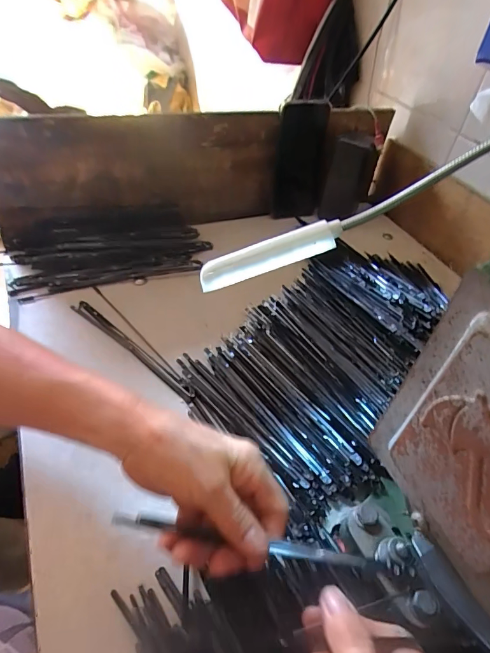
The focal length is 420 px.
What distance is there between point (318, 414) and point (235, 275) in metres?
0.189

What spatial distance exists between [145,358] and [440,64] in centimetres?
63.2

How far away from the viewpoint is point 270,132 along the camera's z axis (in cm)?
61.8

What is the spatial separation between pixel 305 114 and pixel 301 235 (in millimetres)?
446

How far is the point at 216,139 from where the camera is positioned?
1.948ft

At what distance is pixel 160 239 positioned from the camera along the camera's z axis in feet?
1.871

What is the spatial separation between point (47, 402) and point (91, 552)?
12.1 centimetres

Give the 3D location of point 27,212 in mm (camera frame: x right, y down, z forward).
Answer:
(-278, -145, 531)

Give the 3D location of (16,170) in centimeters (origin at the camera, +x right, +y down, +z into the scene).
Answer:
(-26.9, -18.4, 49.0)

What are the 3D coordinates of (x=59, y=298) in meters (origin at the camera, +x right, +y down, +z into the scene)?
(-0.218, -0.033, 0.489)

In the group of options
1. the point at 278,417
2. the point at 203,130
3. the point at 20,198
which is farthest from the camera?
the point at 203,130

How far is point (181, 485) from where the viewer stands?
9.60 inches

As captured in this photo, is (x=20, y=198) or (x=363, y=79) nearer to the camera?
(x=20, y=198)

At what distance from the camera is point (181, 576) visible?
11.71 inches

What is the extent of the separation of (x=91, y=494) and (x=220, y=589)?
0.124 metres

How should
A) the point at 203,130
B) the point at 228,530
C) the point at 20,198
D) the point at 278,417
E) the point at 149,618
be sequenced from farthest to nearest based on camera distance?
the point at 203,130 → the point at 20,198 → the point at 278,417 → the point at 149,618 → the point at 228,530

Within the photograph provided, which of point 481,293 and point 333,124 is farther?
point 333,124

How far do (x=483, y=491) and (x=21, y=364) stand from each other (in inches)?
10.95

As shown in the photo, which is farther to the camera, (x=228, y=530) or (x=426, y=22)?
(x=426, y=22)

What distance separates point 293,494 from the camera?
1.137 ft

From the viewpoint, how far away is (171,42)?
5.573 ft

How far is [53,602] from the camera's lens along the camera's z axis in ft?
0.918

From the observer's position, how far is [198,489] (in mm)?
241
